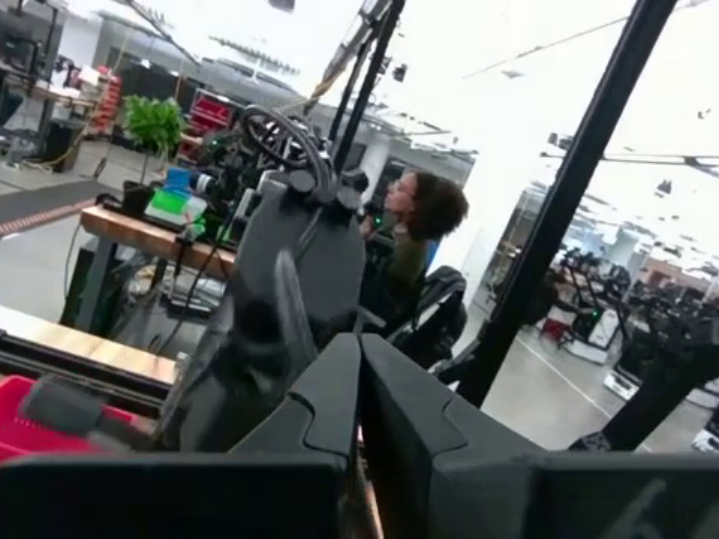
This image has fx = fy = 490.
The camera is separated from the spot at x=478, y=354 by 2.4 feet.
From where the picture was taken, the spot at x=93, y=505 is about 0.1 feet away.
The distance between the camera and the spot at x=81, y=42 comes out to 15.4 feet.
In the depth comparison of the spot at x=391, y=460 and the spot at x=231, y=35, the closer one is the spot at x=391, y=460.
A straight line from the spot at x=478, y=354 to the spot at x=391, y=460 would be 2.2 feet long.
